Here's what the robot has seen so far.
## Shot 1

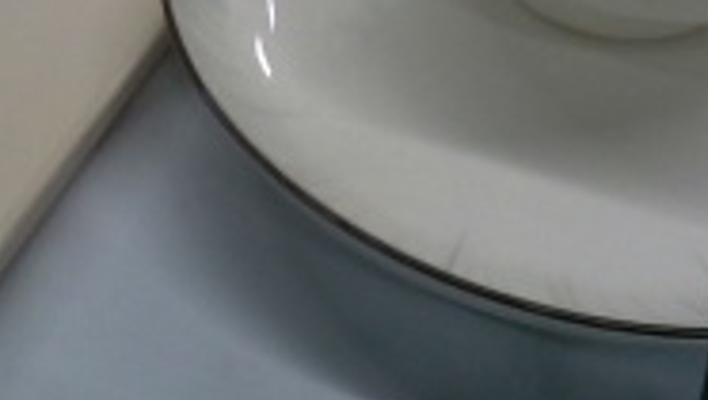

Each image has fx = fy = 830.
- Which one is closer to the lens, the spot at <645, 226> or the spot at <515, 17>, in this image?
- the spot at <645, 226>
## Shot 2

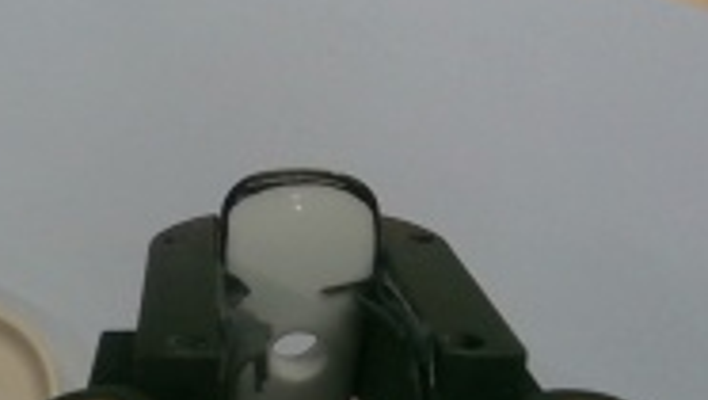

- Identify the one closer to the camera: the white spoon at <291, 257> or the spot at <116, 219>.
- the white spoon at <291, 257>
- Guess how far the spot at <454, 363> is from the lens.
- 79 mm
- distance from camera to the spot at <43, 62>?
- 310 mm
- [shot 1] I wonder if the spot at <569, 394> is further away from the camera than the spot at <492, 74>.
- nope
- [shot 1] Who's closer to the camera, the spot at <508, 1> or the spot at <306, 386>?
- the spot at <306, 386>
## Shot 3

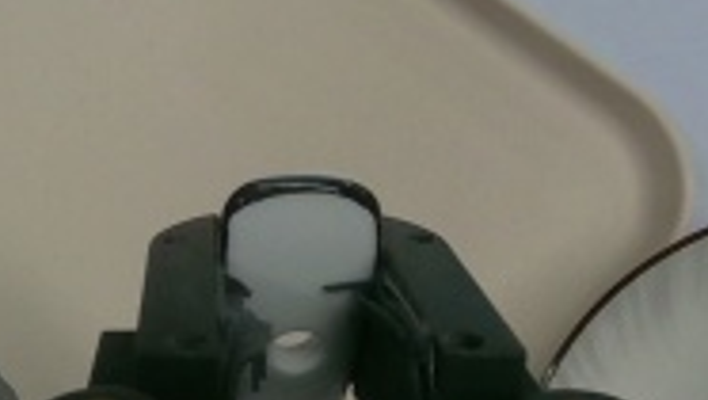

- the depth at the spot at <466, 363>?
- 79 mm
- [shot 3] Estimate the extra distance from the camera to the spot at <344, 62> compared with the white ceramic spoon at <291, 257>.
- 151 mm
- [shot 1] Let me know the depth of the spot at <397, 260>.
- 136 mm
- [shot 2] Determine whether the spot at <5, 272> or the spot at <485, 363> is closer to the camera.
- the spot at <485, 363>
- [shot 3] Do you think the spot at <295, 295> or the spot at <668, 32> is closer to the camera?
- the spot at <295, 295>
